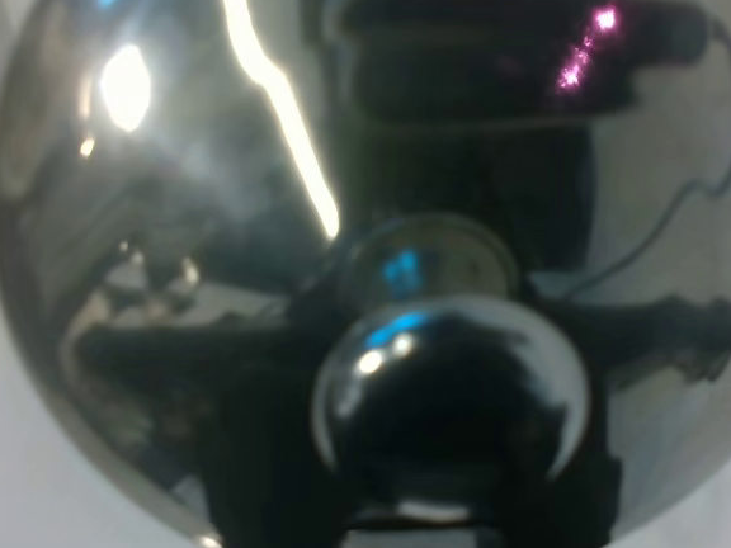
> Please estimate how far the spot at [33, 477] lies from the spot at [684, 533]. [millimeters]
214
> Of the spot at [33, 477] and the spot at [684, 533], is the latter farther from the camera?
Yes.
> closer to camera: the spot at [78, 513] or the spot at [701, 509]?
spot at [78, 513]
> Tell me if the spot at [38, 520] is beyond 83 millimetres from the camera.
Yes.
